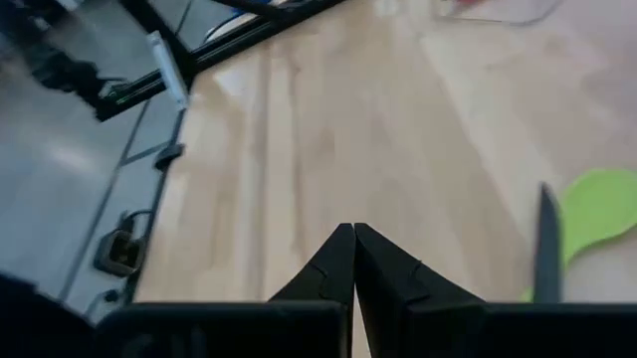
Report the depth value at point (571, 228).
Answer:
Looking through the camera, point (571, 228) is about 228mm away.
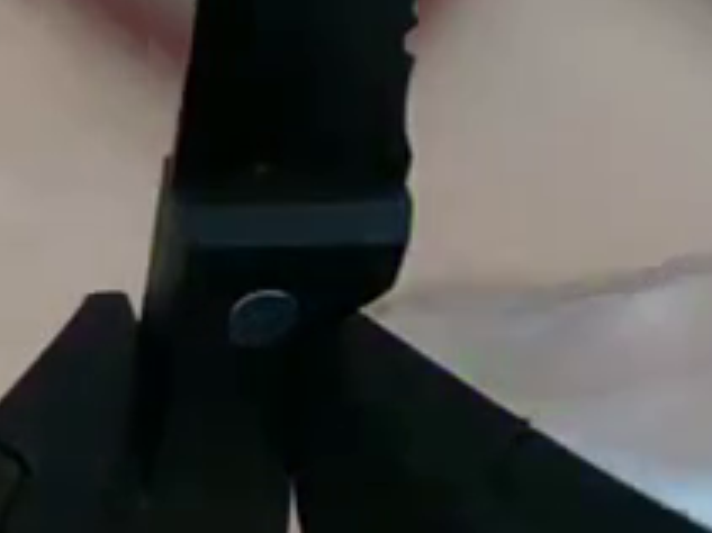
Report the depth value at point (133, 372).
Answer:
Looking through the camera, point (133, 372) is about 87mm away.
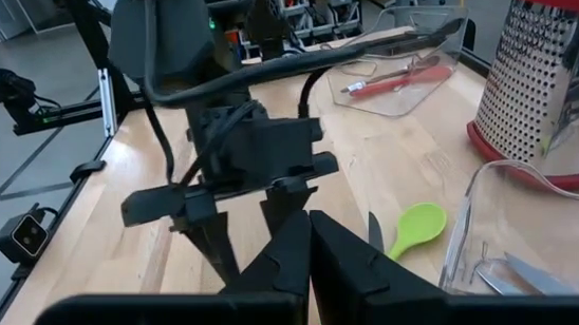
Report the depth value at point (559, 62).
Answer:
Looking through the camera, point (559, 62) is about 330mm away.
